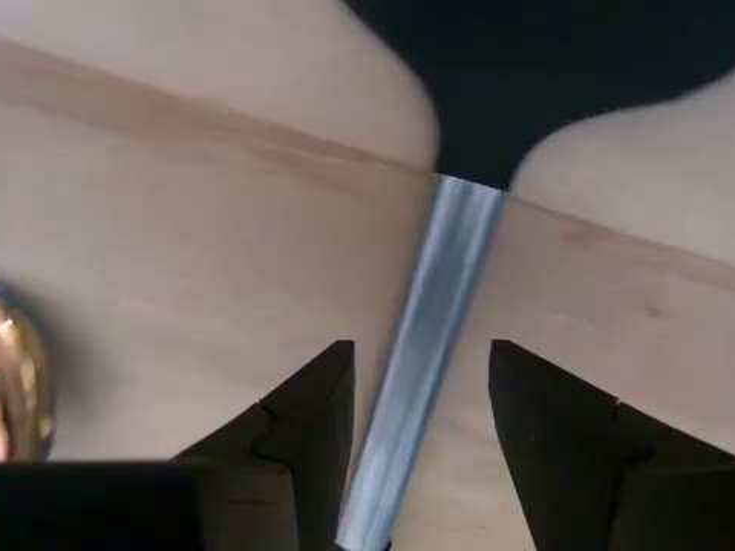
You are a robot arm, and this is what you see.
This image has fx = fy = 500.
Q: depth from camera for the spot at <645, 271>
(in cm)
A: Roughly 13.0 cm.
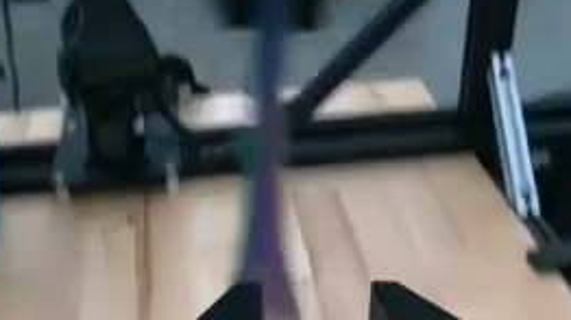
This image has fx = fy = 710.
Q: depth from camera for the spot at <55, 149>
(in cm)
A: Roughly 72.1 cm.
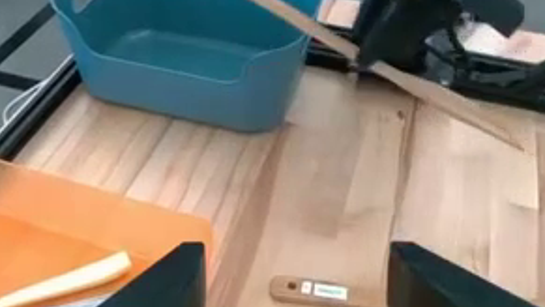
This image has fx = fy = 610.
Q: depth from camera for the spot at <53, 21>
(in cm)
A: Roughly 238.3 cm.
